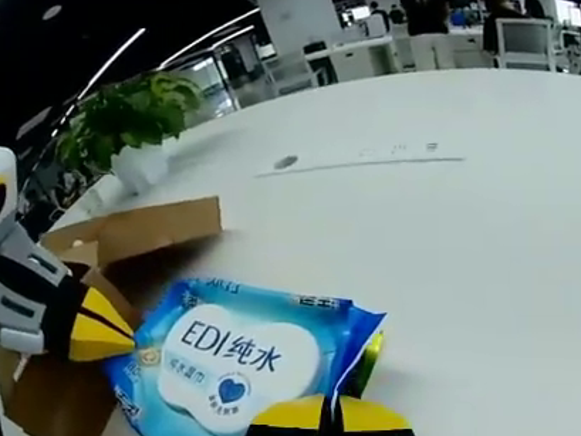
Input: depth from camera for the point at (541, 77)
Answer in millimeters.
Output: 497 millimeters or so.
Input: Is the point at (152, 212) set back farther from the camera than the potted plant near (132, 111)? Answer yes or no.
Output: No
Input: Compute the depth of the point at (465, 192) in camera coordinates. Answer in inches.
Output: About 9.8 inches from the camera.
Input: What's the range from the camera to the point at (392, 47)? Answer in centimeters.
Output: Roughly 247.3 centimeters.
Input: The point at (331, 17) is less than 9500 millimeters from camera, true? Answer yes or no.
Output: Yes
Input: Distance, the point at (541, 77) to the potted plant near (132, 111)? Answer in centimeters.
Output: Somewhere around 98.3 centimeters.
